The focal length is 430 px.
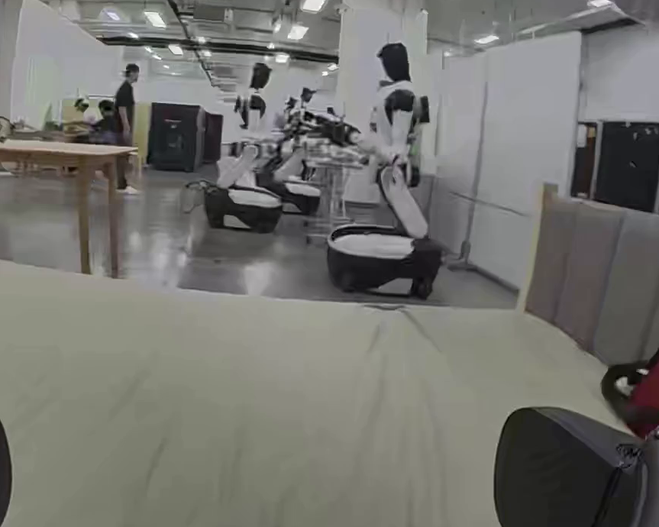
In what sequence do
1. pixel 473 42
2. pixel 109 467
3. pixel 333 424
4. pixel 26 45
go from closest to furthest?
pixel 109 467 → pixel 333 424 → pixel 26 45 → pixel 473 42

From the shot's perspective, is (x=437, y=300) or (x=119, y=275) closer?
(x=119, y=275)

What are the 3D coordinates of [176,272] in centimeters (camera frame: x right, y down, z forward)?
(-95.4, 6.9, 260.0)

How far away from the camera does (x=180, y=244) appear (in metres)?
3.282

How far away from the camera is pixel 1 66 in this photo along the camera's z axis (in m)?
4.919

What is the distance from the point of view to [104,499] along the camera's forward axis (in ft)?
1.270

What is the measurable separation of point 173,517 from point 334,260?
2.290 metres

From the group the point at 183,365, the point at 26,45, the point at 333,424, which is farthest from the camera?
the point at 26,45

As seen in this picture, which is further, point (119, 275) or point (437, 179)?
point (437, 179)

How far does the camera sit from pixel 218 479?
0.468 m

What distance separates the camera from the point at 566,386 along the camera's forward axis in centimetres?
78.3

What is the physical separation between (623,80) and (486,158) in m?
5.406

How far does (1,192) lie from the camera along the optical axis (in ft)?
13.824

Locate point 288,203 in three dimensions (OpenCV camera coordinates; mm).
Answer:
(-473, -692, 4978)

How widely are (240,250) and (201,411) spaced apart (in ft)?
9.041

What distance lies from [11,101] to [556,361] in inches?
290.36

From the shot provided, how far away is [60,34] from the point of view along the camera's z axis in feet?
19.609

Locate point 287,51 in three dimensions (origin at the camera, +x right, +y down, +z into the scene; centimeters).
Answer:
(-68.8, -388.4, 731.1)

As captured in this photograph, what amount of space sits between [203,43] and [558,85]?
6675 mm

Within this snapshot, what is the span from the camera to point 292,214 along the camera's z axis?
4966 millimetres

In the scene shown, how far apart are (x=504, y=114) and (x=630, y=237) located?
97.72 inches

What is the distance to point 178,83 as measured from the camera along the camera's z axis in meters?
7.013

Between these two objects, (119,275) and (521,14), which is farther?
(521,14)
